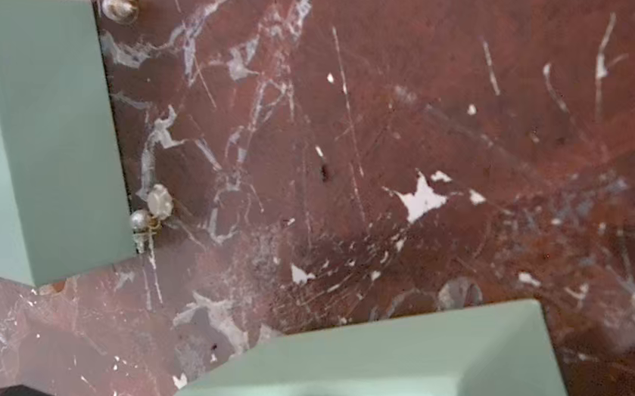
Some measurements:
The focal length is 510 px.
point (362,226) depth (from camera)	13.4cm
estimated depth of point (612,187)	8.8cm
camera depth of point (564,321)	10.0cm
line length point (181,239) to point (362,226)	8.4cm
point (488,283) camera depth	11.1cm
